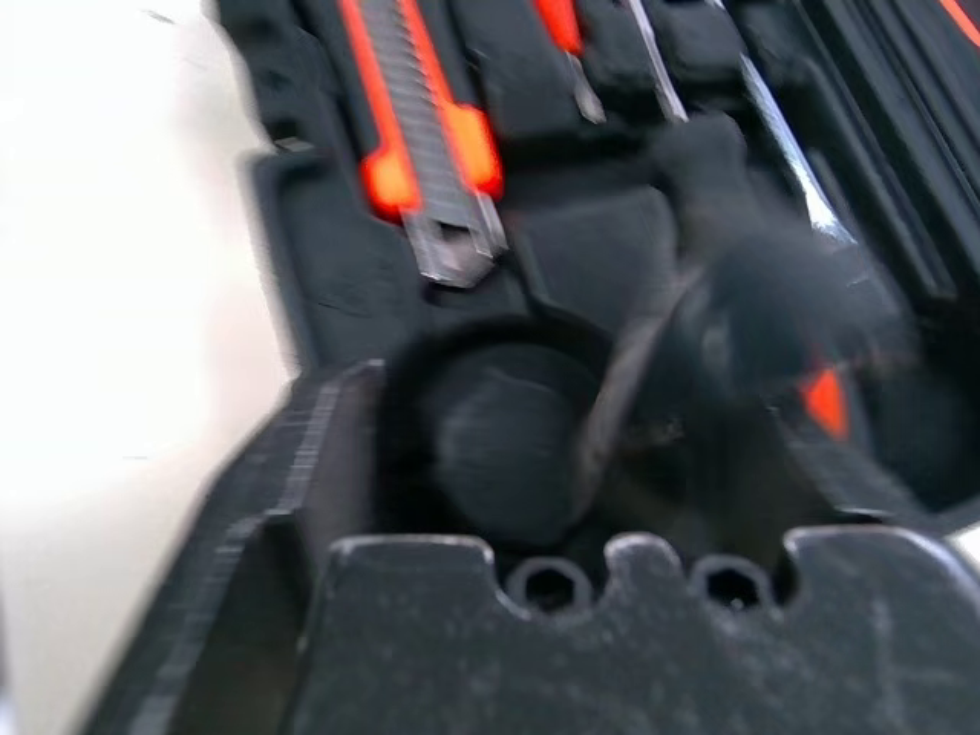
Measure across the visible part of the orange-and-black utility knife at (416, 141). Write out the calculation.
Real size ≈ 2.7 cm
Edges: (370, 148), (488, 131)
Size in pixels = √((488 − 370)² + (148 − 131)²) = 119 px
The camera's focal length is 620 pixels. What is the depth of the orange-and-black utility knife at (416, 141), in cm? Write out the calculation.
Distance = focal length × real size ÷ size in pixels = 620 × 2.7 ÷ 119 = 14.1 cm
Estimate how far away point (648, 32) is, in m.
0.15
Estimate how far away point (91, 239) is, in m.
0.14
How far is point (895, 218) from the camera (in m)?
0.14
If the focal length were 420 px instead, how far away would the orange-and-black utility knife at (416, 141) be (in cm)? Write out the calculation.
Distance = focal length × real size ÷ size in pixels = 420 × 2.7 ÷ 119 = 9.5 cm
